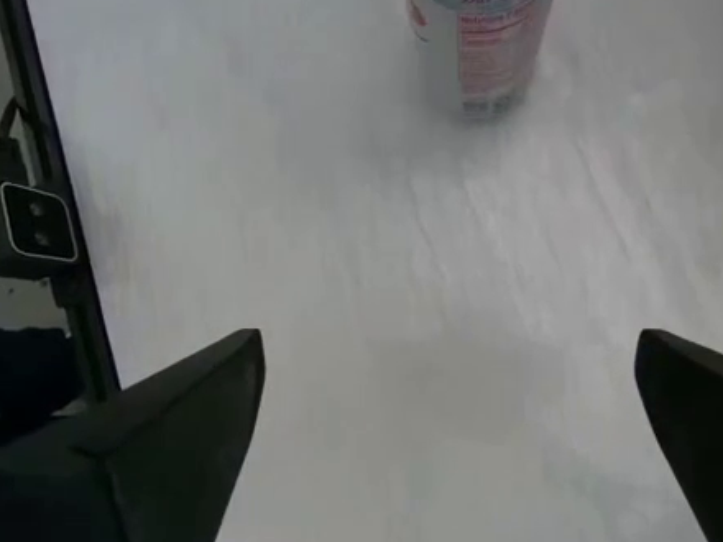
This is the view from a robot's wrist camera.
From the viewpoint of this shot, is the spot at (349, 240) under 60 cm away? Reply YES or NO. YES.
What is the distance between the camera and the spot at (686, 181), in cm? About 28.1 cm from the camera.
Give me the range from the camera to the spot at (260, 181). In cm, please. Roughly 33.2 cm from the viewpoint.
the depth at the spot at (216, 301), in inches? Close to 12.9 in.
